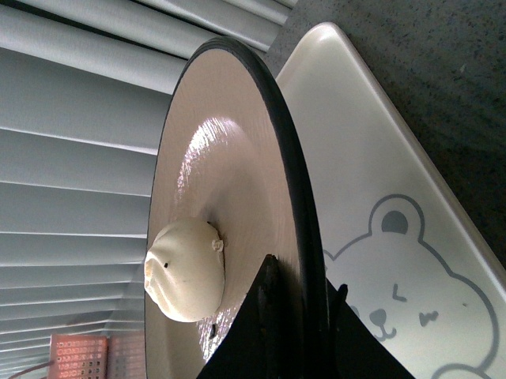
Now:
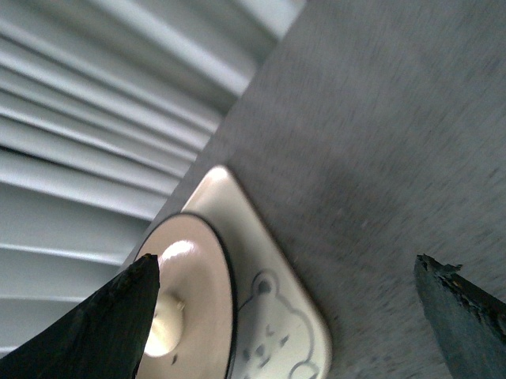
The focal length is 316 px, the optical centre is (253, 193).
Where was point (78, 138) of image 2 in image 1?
out of view
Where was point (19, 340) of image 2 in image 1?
[114, 232]
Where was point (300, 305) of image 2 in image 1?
[475, 271]
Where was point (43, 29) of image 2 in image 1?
out of view
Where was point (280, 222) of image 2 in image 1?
[440, 108]
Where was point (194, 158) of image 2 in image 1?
[282, 19]
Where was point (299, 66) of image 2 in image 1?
out of view
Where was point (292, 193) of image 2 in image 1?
[477, 46]
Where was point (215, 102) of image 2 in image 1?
out of view
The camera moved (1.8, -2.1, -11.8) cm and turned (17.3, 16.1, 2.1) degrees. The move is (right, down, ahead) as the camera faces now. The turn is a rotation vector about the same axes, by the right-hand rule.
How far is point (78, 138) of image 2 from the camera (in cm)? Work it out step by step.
In image 1: out of view, so can't triangulate
Estimated depth ≈ 37.9 cm
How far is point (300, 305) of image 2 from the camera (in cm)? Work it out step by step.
In image 1: (475, 271)
Lens distortion: small
With the camera's turn undone = (475, 271) rotated by (-17.3, -16.1, -2.1) degrees = (382, 356)
Shift in x = 382 - 300 = 82 px
Pixels from centre = 382 - 253 = 129 px
Depth = (focal length · move right - pixels from centre · move ahead) / shift = (316 · 1.8 - 129 · (-11.8)) / 82 = (568.8 - (-1522.2)) / 82 = 2091 / 82 = 25.5 cm
